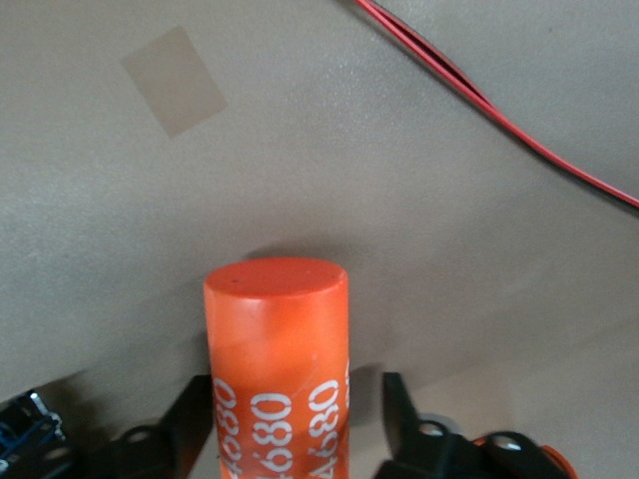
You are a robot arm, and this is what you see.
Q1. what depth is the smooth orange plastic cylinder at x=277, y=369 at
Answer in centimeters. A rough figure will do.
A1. 11

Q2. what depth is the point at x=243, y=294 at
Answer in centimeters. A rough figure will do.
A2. 11

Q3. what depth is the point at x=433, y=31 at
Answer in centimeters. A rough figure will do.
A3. 14

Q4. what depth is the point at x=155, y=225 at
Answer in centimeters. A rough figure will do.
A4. 14

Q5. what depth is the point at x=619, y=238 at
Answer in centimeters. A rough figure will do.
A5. 16

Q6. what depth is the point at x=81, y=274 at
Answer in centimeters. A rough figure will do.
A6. 14

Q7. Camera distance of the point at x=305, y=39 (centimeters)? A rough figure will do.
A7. 13

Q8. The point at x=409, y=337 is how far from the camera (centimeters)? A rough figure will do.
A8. 16

